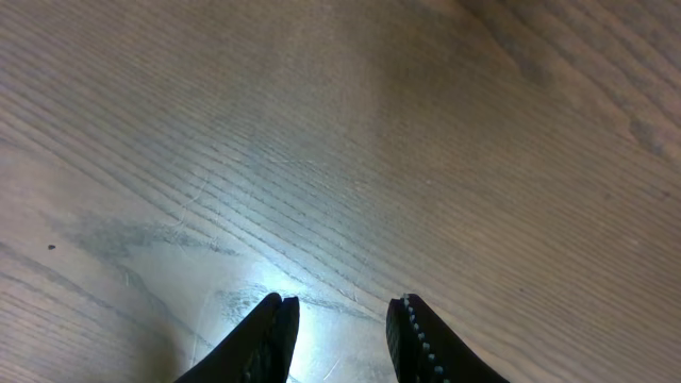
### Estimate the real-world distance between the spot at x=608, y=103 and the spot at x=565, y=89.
0.029 metres

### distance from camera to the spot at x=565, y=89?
0.208 metres

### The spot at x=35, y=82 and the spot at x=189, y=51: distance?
0.094 metres

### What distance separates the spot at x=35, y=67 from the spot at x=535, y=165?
0.306 metres

